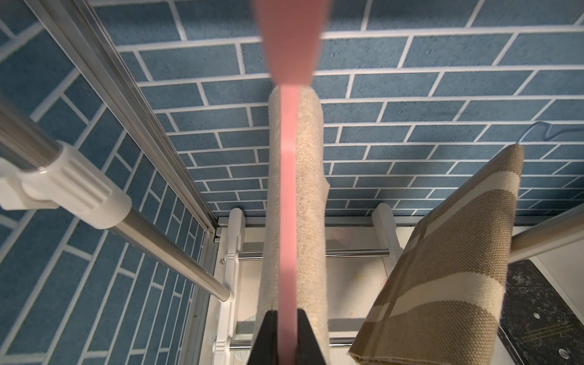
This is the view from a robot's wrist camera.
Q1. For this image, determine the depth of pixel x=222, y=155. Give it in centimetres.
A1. 40.3

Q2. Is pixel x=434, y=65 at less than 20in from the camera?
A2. yes

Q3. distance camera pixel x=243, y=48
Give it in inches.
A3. 10.3

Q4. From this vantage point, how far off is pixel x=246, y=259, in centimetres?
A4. 46.2

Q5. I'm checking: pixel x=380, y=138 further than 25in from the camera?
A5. no

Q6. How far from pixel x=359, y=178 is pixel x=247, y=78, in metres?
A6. 0.297

